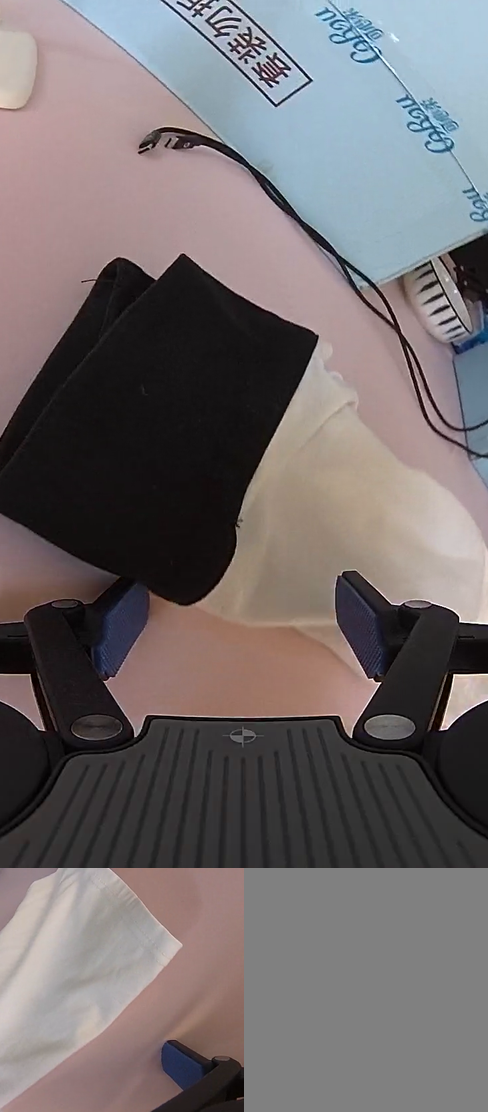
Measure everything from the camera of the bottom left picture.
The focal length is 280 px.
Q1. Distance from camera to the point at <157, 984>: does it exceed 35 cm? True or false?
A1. False.

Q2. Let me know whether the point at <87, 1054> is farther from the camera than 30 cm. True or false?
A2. False.

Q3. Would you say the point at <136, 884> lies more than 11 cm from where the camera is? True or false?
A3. True.

